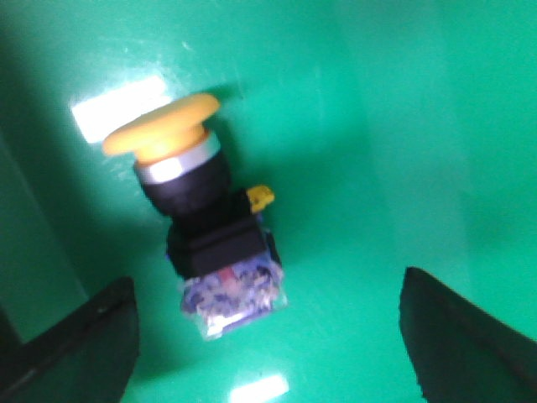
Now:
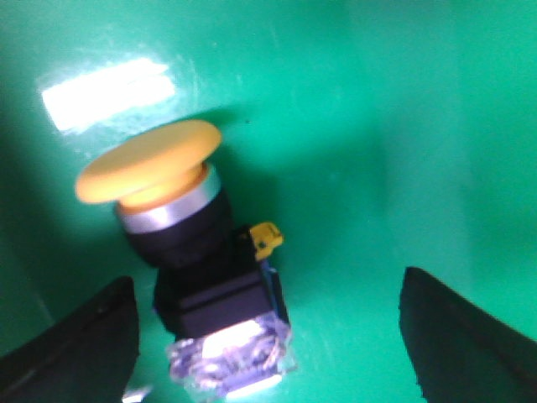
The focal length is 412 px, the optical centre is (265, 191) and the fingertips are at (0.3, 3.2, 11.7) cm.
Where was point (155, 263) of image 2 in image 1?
[166, 211]
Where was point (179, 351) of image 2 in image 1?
[188, 288]
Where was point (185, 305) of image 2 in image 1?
[192, 246]
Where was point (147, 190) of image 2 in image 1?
[160, 141]
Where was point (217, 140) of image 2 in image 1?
[217, 106]
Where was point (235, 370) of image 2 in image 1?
[236, 307]
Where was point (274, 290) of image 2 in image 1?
[267, 239]
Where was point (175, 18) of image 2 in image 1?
[183, 15]
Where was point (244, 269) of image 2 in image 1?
[241, 216]
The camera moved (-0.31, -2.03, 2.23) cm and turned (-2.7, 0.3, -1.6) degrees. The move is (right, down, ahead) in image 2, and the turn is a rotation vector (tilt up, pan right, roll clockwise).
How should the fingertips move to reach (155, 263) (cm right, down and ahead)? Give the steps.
Same point in image 1: (166, 211)
Lens distortion: small
Corrected for the turn = (166, 211) rotated by (2.7, -0.3, 1.6) degrees = (164, 189)
Shift in y = 189 − 263 = -74 px
Pixels from centre = 189 − 191 = -2 px
Depth = (focal length × move down − pixels from centre × move ahead) ÷ shift = (412 × (-2.03) − (-2) × 2.23) ÷ (-74) = (-836.36 − (-4.46)) ÷ (-74) = -831.9 ÷ (-74) = 11.2 cm
Right of the camera = (x − centre x) × depth ÷ focal length = (155 − 265) × 11.2 ÷ 412 = -3.0 cm
Down from the camera = (y − centre y) × depth ÷ focal length = (263 − 191) × 11.2 ÷ 412 = 2.0 cm
From the fingertips = (right, down, depth) − fingertips = (-3.0, 2.0, 11.2) − (0.3, 3.2, 11.7) = (-3.3, -1.2, -0.5) cm
Would the fingertips close on that exact spot? maybe
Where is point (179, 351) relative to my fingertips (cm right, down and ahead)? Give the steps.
Same point in image 1: (188, 288)
Lens distortion: small
Corrected for the turn = (188, 288) rotated by (2.7, -0.3, 1.6) degrees = (184, 266)
Shift in y = 266 − 351 = -85 px
Pixels from centre = 266 − 191 = 75 px
Depth = (focal length × move down − pixels from centre × move ahead) ÷ shift = (412 × (-2.03) − 75 × 2.23) ÷ (-85) = (-836.36 − 167.25) ÷ (-85) = -1003.61 ÷ (-85) = 11.8 cm
Right of the camera = (x − centre x) × depth ÷ focal length = (179 − 265) × 11.8 ÷ 412 = -2.5 cm
Down from the camera = (y − centre y) × depth ÷ focal length = (351 − 191) × 11.8 ÷ 412 = 4.6 cm
From the fingertips = (right, down, depth) − fingertips = (-2.5, 4.6, 11.8) − (0.3, 3.2, 11.7) = (-2.8, 1.4, 0.1) cm
Would the fingertips close on that exact spot? maybe
